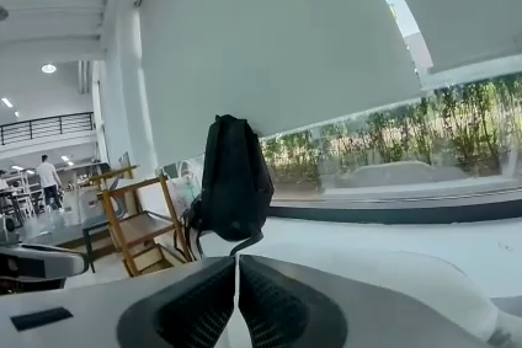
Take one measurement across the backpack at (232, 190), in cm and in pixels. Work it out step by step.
Real span: about 28.9 cm
Opposite edges: (202, 182), (270, 202)
Span in the image = sqrt((270 - 202)^2 + (202 - 182)^2) = 71 px
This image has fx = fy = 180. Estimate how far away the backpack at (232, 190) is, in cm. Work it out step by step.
Depth = focal length * real span / span in the image = 180 * 28.9 / 71 = 73.3 cm
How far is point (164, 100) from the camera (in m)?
1.236
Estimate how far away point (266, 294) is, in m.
0.077
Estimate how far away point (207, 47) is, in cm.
82.4
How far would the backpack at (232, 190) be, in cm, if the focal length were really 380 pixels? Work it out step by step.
Depth = focal length * real span / span in the image = 380 * 28.9 / 71 = 154.7 cm
